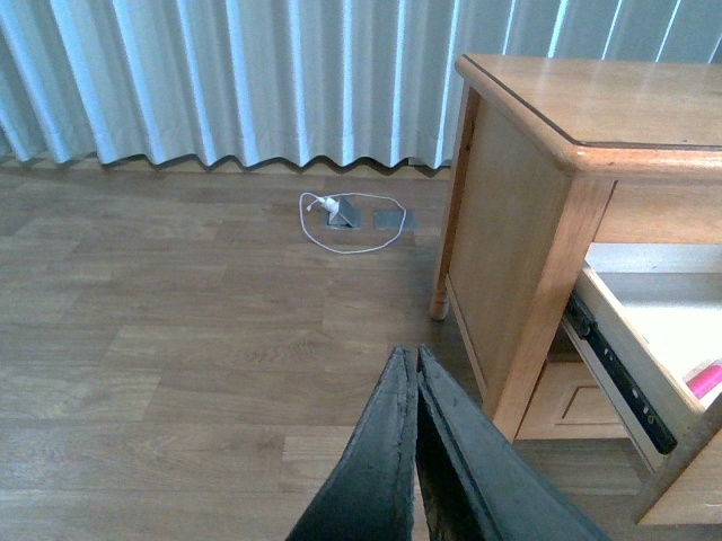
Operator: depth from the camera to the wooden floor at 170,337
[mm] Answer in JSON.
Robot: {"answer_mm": 886}
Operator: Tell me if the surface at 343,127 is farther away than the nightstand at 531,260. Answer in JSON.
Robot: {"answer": true}
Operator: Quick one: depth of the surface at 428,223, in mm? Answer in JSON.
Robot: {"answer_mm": 1297}
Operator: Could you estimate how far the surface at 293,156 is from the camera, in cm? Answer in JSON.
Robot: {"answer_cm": 150.6}
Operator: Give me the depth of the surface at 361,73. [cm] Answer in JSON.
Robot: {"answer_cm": 138.8}
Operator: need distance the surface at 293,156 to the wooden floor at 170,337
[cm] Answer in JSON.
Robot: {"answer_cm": 82.6}
